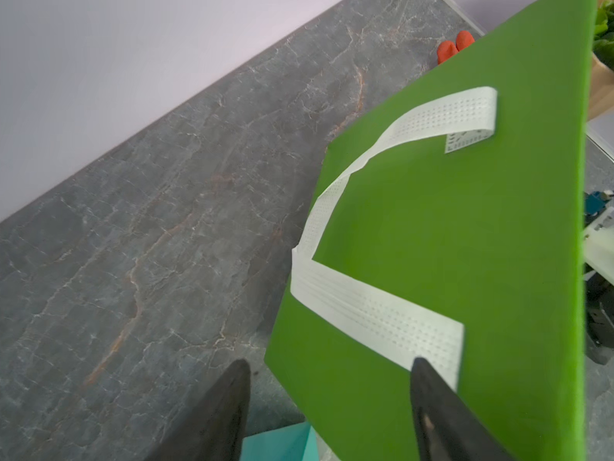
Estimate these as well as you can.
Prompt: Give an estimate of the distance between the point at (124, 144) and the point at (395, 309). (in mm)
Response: Roughly 377 mm.

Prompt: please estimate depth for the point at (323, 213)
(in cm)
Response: Estimated at 20.3 cm.

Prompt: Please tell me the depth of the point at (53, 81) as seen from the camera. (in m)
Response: About 0.265 m from the camera.

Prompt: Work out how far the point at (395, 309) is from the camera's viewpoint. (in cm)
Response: About 11.5 cm from the camera.

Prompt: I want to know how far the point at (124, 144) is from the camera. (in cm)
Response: Roughly 34.2 cm.

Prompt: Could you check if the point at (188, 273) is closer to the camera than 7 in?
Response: No.

